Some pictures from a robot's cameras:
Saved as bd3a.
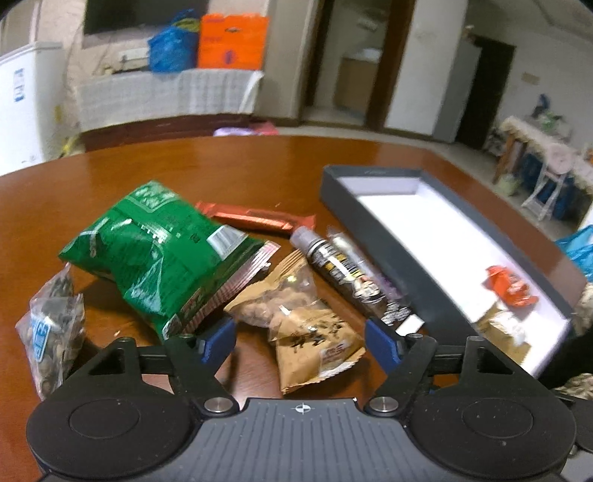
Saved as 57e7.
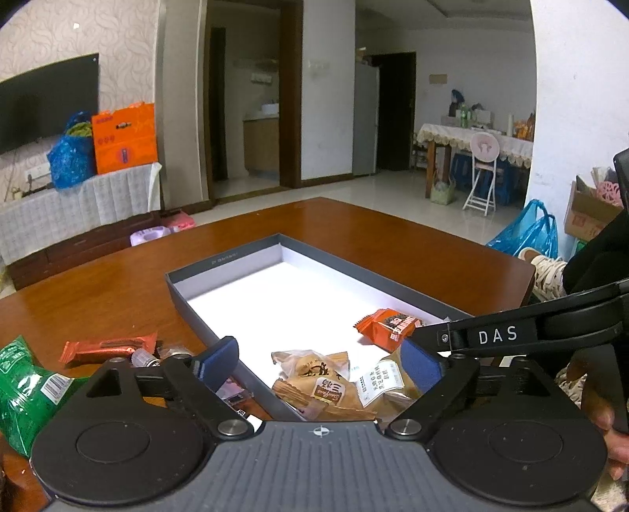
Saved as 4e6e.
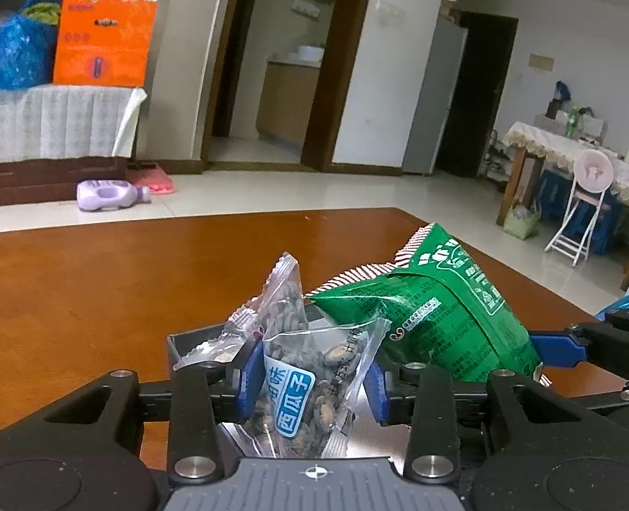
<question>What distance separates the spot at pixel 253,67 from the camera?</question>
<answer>roughly 336.9 cm</answer>
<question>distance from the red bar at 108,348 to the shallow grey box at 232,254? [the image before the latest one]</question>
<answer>roughly 19.3 cm</answer>
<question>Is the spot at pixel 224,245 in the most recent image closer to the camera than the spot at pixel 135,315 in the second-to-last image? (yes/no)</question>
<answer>no</answer>
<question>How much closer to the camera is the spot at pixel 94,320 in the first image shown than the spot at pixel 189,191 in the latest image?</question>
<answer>178.2 cm</answer>
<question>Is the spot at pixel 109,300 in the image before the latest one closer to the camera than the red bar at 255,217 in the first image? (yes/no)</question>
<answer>no</answer>
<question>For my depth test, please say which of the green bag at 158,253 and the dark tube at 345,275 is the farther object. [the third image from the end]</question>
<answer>the dark tube</answer>
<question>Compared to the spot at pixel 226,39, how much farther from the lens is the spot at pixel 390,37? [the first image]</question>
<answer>roughly 82.0 cm</answer>
